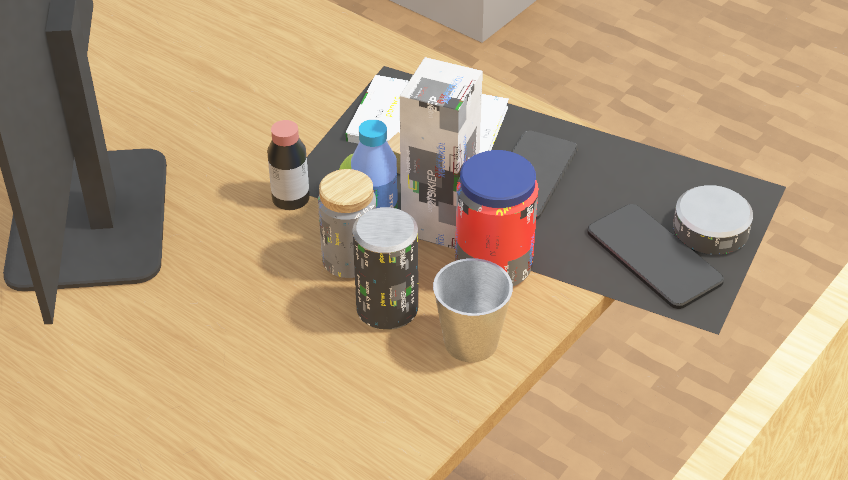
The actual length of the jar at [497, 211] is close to 0.12 m.
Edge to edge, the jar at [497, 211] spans 0.08 m.
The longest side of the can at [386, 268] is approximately 0.13 m.
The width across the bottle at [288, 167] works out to 0.04 m.
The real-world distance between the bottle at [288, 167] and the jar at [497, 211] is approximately 0.27 m.
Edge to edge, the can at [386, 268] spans 0.06 m.
